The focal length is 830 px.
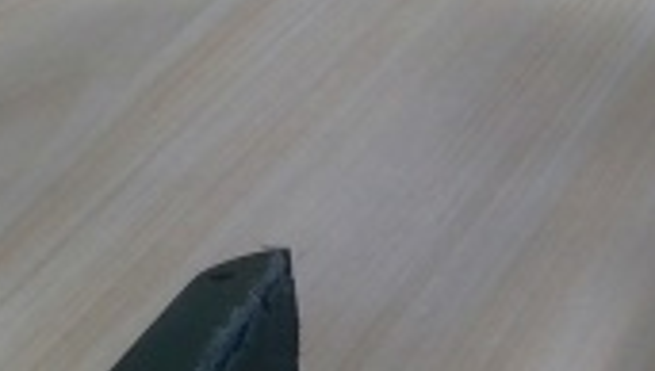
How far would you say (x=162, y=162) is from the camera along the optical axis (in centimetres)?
17.5

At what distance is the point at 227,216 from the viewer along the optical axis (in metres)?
0.166

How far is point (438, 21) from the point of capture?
0.200 m

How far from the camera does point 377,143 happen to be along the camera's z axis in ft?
0.575

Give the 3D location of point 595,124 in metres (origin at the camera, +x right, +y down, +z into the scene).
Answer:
(0.058, -0.014, 0.176)

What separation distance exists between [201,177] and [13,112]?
43 millimetres

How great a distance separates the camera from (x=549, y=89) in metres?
0.183

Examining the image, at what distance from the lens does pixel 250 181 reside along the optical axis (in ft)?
0.560

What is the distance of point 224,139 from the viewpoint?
178 millimetres

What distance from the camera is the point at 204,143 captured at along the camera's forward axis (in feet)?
0.585

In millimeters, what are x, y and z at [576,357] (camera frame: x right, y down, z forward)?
(44, 30, 140)

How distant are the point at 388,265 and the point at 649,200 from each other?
5.5 centimetres

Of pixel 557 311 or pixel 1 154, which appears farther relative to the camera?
pixel 1 154

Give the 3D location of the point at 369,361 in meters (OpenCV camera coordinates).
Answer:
(0.007, 0.031, 0.143)

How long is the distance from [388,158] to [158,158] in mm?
46

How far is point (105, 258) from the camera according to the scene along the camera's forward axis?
16.1 cm

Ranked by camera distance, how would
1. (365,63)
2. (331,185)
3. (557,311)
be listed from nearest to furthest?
1. (557,311)
2. (331,185)
3. (365,63)

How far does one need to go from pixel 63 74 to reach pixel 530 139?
0.101 m

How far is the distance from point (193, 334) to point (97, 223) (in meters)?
0.089

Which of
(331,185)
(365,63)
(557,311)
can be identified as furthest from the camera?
(365,63)

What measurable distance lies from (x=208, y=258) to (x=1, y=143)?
52mm

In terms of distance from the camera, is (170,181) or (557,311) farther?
(170,181)

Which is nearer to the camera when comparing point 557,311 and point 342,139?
point 557,311
